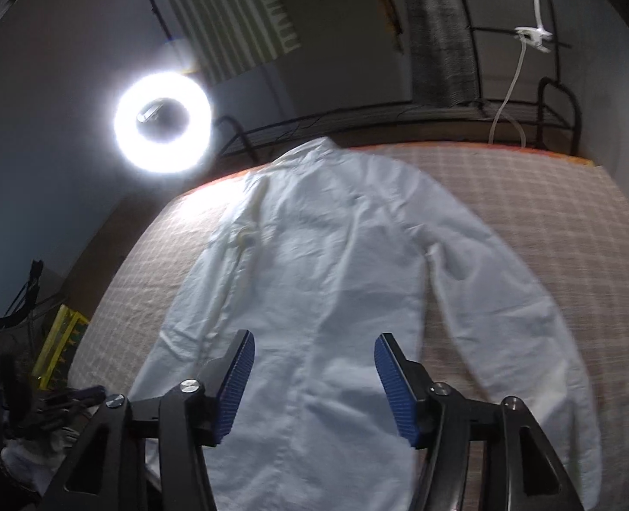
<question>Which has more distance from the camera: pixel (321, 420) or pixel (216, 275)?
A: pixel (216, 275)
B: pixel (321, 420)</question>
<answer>A</answer>
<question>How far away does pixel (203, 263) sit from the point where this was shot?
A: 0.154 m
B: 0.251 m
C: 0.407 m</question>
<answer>C</answer>
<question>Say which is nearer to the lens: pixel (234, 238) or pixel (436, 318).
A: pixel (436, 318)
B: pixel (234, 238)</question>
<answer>A</answer>
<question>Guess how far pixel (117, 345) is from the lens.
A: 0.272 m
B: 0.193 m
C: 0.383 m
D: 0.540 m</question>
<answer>C</answer>
